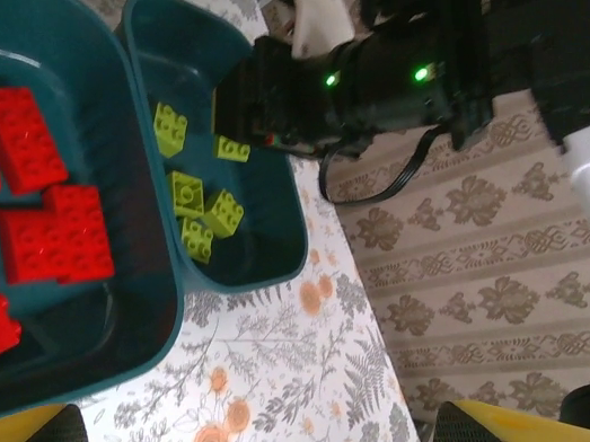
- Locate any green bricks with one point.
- x=190, y=194
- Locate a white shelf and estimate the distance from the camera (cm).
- I can't tell, because I don't see any white shelf.
